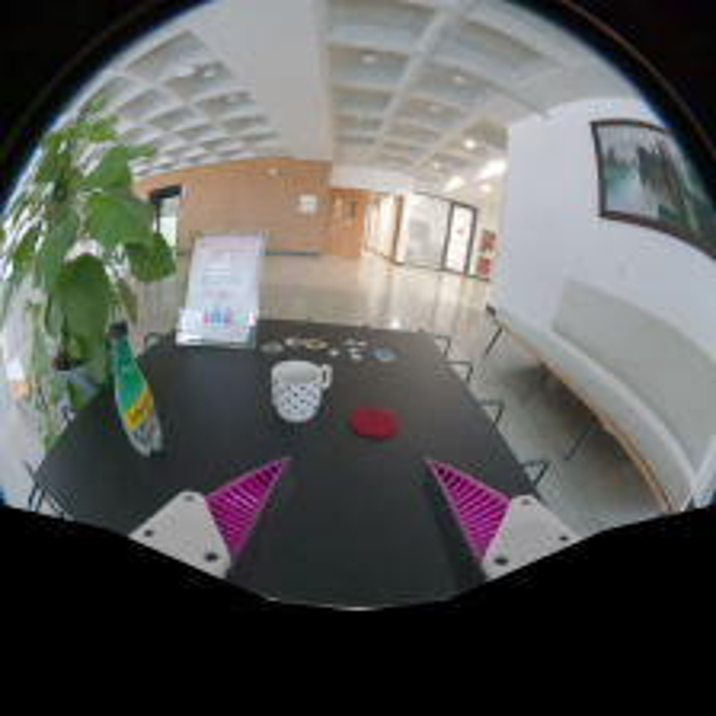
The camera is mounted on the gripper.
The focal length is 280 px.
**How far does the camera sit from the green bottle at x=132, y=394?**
Around 28.3 centimeters.

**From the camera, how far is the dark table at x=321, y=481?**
About 37.0 centimeters.

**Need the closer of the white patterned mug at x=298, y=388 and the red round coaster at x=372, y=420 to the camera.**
Closer: the white patterned mug

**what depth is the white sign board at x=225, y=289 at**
The white sign board at x=225, y=289 sits about 69.7 centimeters away.

